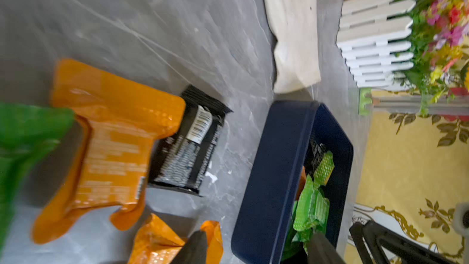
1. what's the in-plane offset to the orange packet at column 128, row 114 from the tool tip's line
Left 78mm, then up 40mm
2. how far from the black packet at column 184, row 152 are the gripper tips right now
83mm
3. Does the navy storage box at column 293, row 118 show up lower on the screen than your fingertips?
No
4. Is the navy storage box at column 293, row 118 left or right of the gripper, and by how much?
Right 43mm
